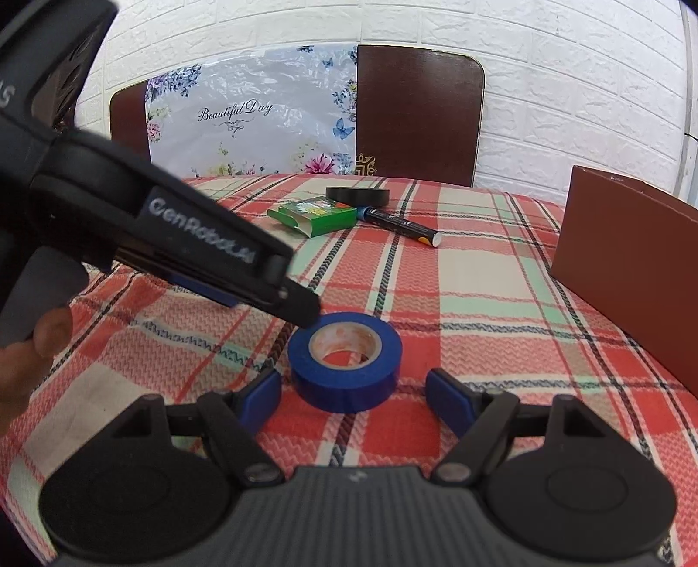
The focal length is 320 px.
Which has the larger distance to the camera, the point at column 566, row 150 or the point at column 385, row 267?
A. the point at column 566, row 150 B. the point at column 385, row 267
A
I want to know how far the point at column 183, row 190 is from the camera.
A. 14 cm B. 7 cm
B
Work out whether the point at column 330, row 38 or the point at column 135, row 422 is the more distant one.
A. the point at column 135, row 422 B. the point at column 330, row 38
B
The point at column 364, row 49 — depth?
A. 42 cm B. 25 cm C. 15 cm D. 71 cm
A
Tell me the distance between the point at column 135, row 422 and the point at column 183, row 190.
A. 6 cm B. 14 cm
A
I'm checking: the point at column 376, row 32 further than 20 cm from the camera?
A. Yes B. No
A
